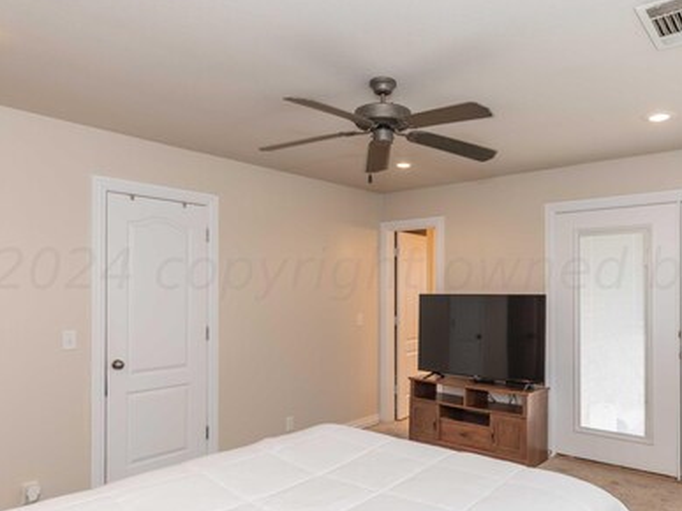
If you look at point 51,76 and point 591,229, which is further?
point 591,229

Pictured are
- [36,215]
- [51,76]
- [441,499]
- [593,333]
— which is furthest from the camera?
[593,333]

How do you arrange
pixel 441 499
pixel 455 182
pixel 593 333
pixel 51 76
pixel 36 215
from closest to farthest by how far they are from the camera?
1. pixel 441 499
2. pixel 51 76
3. pixel 36 215
4. pixel 593 333
5. pixel 455 182

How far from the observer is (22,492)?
3.26 meters

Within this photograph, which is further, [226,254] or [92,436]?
[226,254]

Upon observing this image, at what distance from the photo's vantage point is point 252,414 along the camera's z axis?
4.42m

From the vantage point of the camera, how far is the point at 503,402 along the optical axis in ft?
14.4

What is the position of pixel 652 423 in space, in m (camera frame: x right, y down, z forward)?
(2.36, 1.27, 3.76)

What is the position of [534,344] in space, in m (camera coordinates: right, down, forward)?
(1.59, 0.72, 4.16)

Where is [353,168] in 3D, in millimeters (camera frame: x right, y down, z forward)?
(125, -727, 4505)

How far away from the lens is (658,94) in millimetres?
2658

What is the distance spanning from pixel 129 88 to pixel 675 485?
14.2ft

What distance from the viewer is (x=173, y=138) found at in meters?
3.82

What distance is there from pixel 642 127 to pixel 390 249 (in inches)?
112

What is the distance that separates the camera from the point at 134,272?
12.5 feet

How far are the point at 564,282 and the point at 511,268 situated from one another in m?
0.50

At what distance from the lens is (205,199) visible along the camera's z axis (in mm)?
4207

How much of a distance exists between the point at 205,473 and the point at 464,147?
6.16 ft

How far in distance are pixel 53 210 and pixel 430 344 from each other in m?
3.07

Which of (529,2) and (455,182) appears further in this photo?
(455,182)

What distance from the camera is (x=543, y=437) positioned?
4221 mm

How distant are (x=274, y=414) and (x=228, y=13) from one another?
336cm

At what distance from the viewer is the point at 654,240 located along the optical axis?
3.81 metres
